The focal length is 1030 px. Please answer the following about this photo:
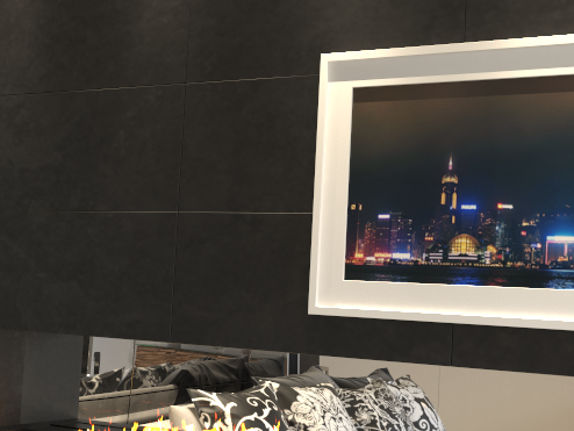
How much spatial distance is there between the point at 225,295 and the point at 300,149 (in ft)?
1.73

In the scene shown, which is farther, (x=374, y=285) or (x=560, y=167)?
(x=374, y=285)

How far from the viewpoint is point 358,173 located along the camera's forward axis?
3121 millimetres

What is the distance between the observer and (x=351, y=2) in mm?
3195

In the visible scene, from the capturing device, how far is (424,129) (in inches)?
119

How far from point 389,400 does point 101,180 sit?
4.08 feet

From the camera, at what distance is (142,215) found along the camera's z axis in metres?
3.49

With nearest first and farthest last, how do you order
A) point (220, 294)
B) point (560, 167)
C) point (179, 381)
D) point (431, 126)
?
point (560, 167), point (431, 126), point (220, 294), point (179, 381)

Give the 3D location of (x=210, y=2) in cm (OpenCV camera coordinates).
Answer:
(-25, -71, 344)

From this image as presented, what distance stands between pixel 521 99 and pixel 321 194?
0.66 metres

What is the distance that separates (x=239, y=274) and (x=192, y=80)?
2.24 feet

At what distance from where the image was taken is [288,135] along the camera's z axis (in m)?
3.26

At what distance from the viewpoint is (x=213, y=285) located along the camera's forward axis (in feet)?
10.9

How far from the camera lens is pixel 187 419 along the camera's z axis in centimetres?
355

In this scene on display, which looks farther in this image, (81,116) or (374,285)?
(81,116)

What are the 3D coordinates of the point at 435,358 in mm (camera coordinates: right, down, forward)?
(423, 409, 2960)

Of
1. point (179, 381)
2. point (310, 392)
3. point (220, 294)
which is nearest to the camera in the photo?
point (220, 294)

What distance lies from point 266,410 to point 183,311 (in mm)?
518

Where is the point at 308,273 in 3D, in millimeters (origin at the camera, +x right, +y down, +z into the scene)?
(66, 179, 3176)

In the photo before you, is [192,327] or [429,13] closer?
[429,13]

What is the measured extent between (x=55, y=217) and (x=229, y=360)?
31.9 inches

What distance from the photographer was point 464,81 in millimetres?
2992

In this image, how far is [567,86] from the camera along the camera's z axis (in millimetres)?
2850
